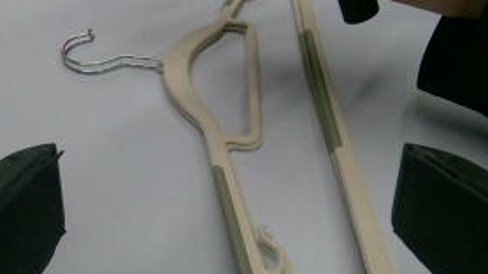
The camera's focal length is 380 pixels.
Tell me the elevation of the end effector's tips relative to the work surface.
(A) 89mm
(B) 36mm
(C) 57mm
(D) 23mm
A
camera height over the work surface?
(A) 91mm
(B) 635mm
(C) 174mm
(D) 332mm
C
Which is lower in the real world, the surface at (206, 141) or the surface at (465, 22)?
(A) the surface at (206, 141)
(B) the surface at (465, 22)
A
